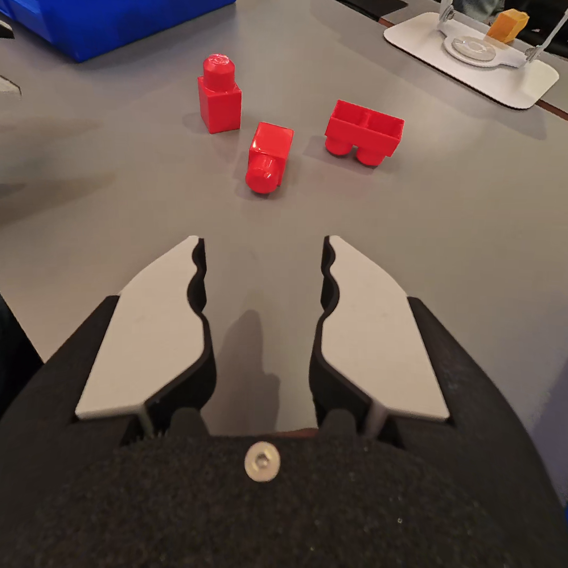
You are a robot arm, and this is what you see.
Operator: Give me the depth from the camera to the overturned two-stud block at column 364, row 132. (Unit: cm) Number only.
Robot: 24.9
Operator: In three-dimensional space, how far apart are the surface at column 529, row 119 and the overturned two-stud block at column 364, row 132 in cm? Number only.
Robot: 27.0
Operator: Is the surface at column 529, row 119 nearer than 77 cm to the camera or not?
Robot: yes
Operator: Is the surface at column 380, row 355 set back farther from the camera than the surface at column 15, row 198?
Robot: no
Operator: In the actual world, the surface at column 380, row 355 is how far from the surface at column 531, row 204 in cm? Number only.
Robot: 32.4
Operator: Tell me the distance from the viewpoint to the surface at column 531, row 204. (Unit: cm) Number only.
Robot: 29.5
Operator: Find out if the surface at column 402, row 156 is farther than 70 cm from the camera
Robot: no
